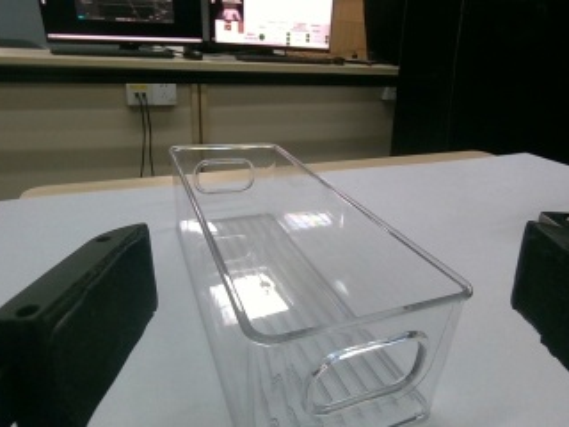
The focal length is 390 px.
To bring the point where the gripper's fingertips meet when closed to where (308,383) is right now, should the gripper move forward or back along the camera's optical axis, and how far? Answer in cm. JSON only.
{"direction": "forward", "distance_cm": 2.6}

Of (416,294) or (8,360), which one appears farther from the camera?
(416,294)

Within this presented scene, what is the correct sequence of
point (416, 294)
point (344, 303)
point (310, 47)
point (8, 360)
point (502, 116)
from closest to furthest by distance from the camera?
point (8, 360), point (416, 294), point (344, 303), point (502, 116), point (310, 47)

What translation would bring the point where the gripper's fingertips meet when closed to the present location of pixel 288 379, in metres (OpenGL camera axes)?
(-0.012, -0.052, -0.023)

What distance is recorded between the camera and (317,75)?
1.268 m

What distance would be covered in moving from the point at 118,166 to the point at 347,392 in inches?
56.05

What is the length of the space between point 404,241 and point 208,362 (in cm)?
12.6

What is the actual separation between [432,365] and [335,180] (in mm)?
350

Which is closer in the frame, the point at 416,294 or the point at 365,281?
the point at 416,294

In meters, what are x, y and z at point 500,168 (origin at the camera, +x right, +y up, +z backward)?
(0.340, 0.071, -0.594)

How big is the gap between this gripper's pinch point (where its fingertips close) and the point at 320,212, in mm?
170

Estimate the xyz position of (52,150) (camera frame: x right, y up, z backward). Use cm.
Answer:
(-79.0, 21.5, -132.2)

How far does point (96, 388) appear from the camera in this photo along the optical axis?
7.0cm

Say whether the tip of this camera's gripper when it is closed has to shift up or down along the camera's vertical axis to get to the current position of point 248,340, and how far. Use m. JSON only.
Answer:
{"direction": "down", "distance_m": 0.036}

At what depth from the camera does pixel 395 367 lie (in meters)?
0.207

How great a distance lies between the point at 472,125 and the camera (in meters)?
1.598

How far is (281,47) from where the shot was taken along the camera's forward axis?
1877 millimetres

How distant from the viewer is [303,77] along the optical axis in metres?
1.250

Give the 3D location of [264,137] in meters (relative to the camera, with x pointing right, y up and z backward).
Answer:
(-0.088, 0.330, -1.681)

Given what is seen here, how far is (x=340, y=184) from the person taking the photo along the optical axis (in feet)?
1.601

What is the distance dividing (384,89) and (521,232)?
5.375 ft

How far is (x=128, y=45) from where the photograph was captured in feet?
5.273

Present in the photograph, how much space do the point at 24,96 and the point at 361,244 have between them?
138.5 centimetres

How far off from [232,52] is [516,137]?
50.30 inches

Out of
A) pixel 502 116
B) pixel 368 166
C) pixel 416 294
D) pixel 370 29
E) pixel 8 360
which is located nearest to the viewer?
pixel 8 360

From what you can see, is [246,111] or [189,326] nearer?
[189,326]

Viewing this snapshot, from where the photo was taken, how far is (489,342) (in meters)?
0.234
